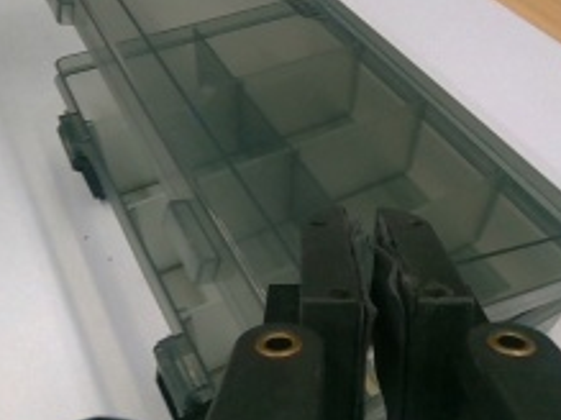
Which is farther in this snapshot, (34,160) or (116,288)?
(34,160)

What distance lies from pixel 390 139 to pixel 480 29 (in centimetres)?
16.0

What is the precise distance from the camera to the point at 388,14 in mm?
360

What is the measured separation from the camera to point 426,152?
23.1 cm

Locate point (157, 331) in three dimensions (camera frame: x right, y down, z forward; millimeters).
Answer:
(-45, 45, 206)

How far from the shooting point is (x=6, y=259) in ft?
0.746

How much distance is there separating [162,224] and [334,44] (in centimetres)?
12.6

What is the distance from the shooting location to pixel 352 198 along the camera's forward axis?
0.774 ft

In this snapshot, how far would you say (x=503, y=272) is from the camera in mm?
173

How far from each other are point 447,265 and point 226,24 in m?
0.205

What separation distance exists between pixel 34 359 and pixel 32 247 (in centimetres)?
5.2

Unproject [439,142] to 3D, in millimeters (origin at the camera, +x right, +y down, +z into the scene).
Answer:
(65, -27, 224)

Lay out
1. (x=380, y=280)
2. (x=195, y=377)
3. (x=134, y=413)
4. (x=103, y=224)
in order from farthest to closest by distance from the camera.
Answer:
(x=103, y=224), (x=134, y=413), (x=195, y=377), (x=380, y=280)

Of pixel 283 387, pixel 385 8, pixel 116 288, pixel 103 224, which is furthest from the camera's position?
pixel 385 8

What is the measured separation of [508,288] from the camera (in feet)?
0.543

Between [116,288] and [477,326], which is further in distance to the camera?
[116,288]

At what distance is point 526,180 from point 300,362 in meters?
0.157

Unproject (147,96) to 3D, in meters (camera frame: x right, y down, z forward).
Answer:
(-0.048, -0.041, 0.206)

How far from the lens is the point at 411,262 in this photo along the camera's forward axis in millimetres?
86

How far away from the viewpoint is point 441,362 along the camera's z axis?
7.6cm

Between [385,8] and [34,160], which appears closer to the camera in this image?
[34,160]

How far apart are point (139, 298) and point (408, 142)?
0.415 feet

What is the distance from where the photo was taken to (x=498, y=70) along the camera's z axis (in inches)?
12.53
